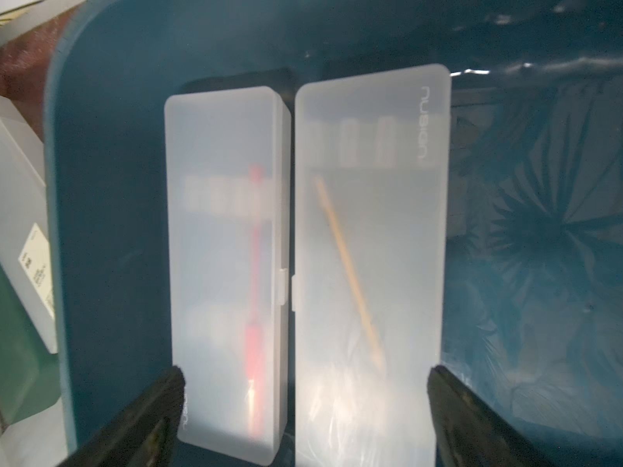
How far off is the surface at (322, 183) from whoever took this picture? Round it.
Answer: 13 cm.
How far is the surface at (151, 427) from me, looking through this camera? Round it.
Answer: 8 cm.
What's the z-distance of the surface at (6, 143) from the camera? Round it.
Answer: 18 cm.
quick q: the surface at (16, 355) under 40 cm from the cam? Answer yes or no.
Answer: Yes.
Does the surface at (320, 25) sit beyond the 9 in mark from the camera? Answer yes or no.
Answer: No.
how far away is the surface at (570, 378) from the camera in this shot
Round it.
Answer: 13 cm.
